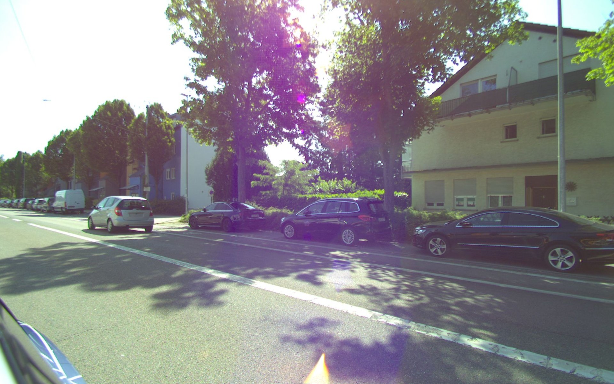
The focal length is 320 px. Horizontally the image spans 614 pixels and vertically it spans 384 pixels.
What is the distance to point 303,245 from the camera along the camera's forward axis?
11.1 meters

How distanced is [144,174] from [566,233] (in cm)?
3741

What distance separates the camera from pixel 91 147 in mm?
36346

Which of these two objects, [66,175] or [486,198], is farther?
[66,175]

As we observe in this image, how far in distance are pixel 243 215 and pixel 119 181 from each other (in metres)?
32.6

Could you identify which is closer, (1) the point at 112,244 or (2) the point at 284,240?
(1) the point at 112,244

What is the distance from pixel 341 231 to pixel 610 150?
12527 mm

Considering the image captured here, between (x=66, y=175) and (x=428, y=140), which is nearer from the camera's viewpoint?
(x=428, y=140)

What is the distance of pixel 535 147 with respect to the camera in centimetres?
1570

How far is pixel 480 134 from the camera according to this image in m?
17.6

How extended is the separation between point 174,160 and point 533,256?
34.6 meters

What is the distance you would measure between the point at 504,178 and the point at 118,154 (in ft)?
133

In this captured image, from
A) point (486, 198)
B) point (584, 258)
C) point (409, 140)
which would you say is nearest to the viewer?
point (584, 258)

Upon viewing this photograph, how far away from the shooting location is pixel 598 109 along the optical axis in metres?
14.0

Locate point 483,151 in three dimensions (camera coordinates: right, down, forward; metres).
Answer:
(9.93, -2.12, 17.50)

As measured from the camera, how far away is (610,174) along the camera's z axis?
13.7 meters

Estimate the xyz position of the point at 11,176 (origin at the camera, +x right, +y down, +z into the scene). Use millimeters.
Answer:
(-64250, -3125, 70573)

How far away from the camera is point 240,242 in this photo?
11.6 m

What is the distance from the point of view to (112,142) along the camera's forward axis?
38.8 m

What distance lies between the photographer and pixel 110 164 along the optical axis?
40.2 metres

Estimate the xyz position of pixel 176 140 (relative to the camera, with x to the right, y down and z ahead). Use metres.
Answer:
(-13.89, -5.41, 35.32)

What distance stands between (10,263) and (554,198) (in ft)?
66.1

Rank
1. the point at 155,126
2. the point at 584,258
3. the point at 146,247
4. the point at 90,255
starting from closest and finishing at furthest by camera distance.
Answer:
the point at 584,258, the point at 90,255, the point at 146,247, the point at 155,126
